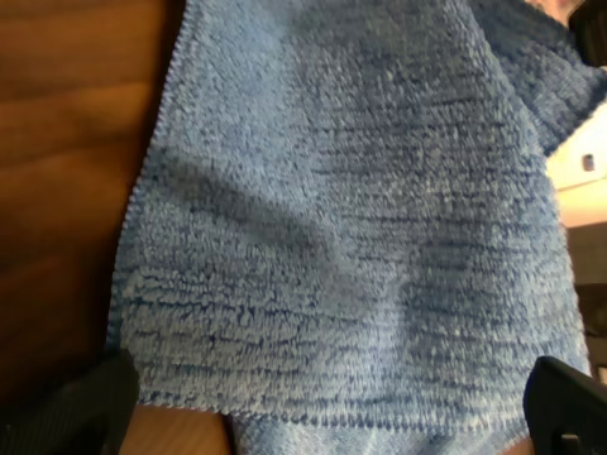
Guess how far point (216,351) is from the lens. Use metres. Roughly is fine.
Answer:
Approximately 0.11 m
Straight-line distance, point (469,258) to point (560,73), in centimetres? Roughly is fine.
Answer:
Approximately 6 cm
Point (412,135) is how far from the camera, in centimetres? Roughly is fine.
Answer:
Approximately 14 cm
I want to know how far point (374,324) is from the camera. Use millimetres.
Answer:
Approximately 133 mm
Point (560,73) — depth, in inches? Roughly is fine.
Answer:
Approximately 5 in
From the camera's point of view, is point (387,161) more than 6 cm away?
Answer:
Yes
